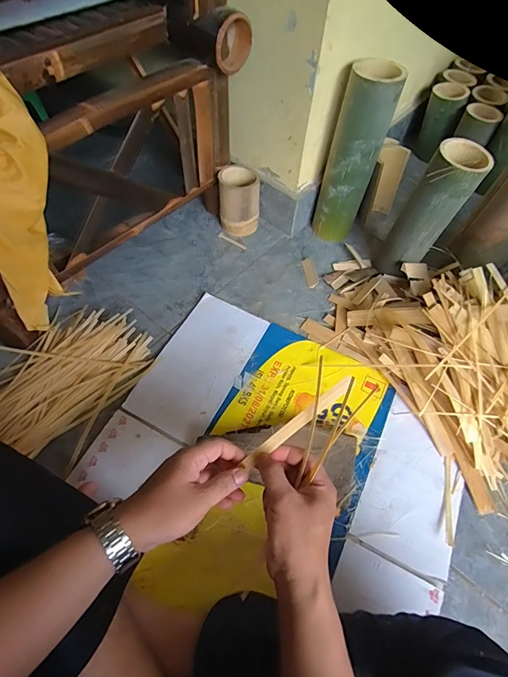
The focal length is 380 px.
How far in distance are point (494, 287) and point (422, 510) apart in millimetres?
389

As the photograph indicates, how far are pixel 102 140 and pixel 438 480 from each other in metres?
1.04

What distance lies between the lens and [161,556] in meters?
0.51

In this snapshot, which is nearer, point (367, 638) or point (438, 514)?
point (367, 638)

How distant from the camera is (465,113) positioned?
919 mm

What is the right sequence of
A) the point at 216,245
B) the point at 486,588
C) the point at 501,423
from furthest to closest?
the point at 216,245 → the point at 501,423 → the point at 486,588

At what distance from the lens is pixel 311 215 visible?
2.840ft

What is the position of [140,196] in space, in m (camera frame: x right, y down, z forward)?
(-0.206, -0.256, 0.679)

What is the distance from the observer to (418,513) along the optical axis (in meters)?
0.56

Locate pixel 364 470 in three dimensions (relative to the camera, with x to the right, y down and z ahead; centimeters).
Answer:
(17.2, 20.5, 58.5)

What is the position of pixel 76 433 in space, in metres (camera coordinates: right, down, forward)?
(-0.281, 0.150, 0.594)

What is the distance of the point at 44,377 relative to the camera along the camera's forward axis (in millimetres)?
626

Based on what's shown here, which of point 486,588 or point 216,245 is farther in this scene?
point 216,245

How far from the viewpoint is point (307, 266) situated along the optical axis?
0.81 m

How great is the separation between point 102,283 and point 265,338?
345 millimetres

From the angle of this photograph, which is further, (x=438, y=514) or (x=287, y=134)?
(x=287, y=134)

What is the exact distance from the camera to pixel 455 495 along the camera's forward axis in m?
0.57

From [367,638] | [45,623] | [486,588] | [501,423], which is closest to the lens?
[45,623]

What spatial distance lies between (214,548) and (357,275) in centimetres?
57.4

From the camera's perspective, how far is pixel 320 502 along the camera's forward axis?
37.3 centimetres

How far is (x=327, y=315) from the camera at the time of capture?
2.449 ft

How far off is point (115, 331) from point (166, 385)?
13.8 centimetres

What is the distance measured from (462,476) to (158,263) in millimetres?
683
